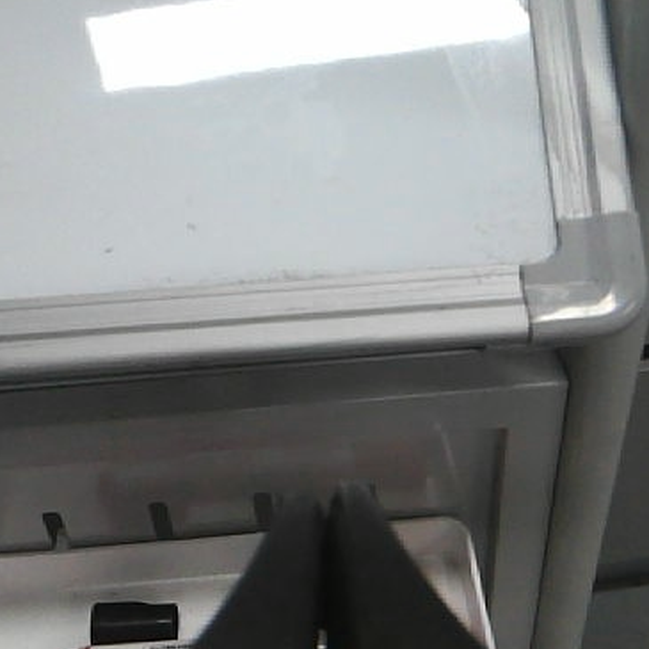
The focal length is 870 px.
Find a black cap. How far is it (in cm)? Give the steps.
Position in the image: (116, 621)
Edges: (92, 624), (179, 619)
Span in the image = √((179 − 92)² + (624 − 619)²) = 87 px
Real span ≈ 3.2 cm
Depth = focal length × real span ÷ span in the image = 870 × 3.2 ÷ 87 = 32.0 cm
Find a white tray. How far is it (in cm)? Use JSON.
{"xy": [16, 612], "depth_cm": 33.9}
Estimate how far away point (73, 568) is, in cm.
34.5
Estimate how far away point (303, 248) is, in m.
0.226
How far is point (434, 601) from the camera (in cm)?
8.4
